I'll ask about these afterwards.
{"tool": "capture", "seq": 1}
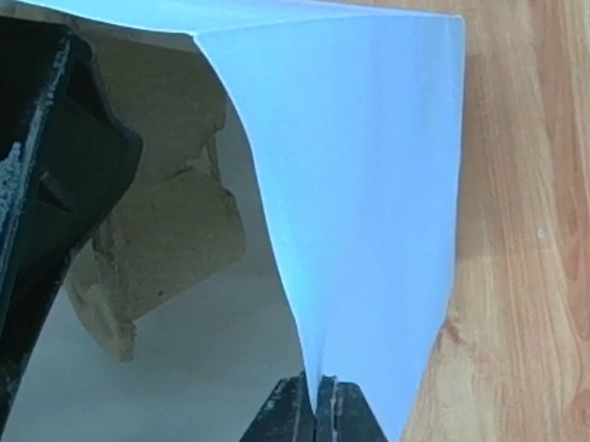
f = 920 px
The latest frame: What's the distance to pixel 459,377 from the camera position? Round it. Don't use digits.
Forty-two centimetres

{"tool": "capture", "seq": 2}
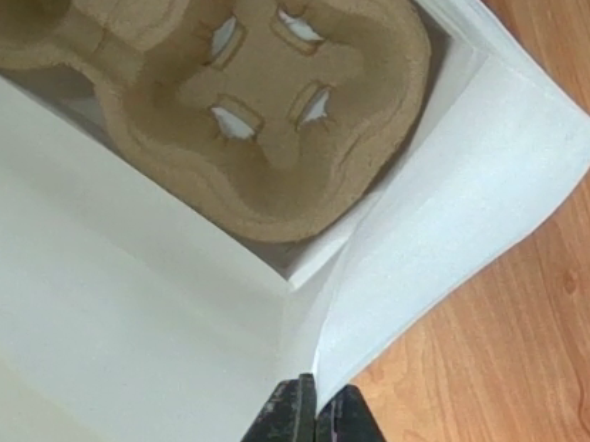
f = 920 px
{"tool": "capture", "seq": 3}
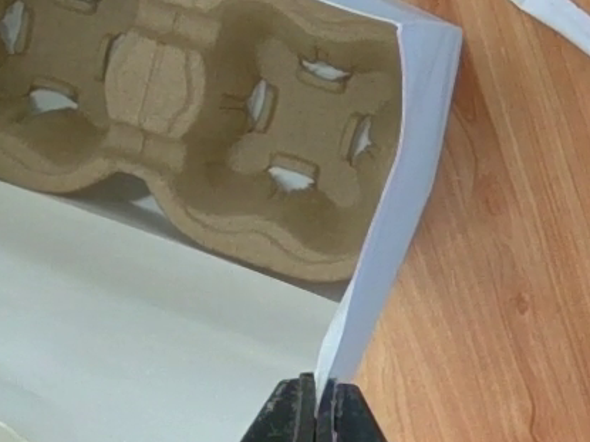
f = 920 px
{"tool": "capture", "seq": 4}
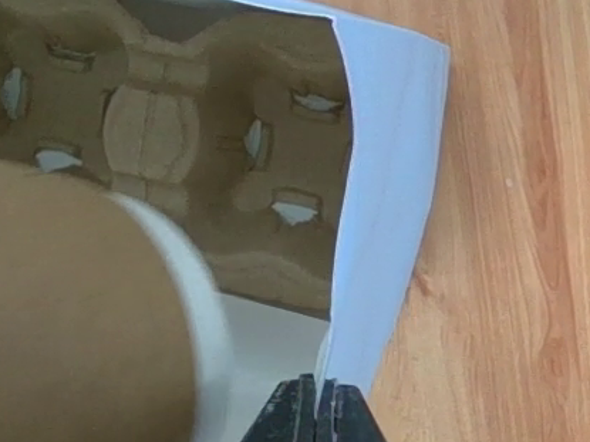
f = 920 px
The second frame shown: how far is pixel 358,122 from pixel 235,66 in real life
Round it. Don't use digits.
Five centimetres

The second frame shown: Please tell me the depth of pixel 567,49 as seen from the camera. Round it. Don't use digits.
Thirty-seven centimetres

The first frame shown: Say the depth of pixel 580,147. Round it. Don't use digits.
Forty-one centimetres

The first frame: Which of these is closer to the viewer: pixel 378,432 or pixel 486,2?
Pixel 378,432

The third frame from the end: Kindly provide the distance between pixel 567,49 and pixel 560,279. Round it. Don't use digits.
Nine centimetres

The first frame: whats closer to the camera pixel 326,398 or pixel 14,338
Pixel 326,398

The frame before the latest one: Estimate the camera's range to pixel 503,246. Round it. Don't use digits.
Forty centimetres

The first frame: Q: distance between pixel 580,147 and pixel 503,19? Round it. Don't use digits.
Seven centimetres

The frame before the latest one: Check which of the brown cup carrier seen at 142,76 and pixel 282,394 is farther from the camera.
The brown cup carrier seen at 142,76

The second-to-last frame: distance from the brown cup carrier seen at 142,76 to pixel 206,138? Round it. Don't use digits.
Three centimetres

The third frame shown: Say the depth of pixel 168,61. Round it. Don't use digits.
Thirty-six centimetres

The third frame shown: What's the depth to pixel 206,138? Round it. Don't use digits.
Thirty-six centimetres

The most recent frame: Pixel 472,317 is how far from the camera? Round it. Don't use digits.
Forty-two centimetres

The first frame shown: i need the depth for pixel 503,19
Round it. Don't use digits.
Forty-one centimetres

